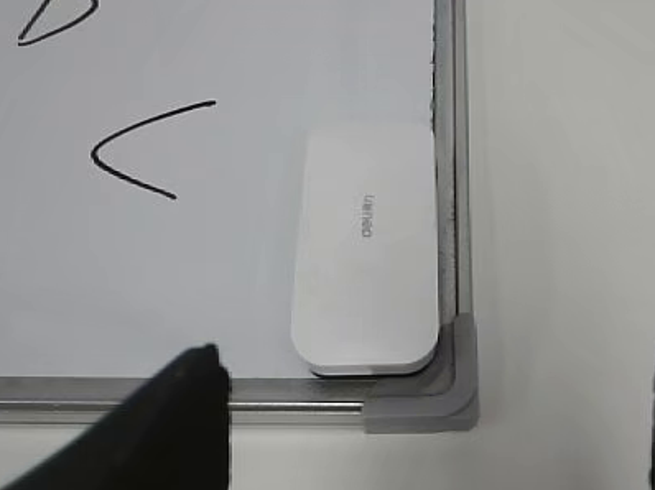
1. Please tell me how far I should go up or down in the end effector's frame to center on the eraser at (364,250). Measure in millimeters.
83 mm down.
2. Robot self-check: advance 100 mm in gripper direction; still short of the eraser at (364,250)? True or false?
True.
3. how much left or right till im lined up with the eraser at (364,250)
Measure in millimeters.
29 mm left.
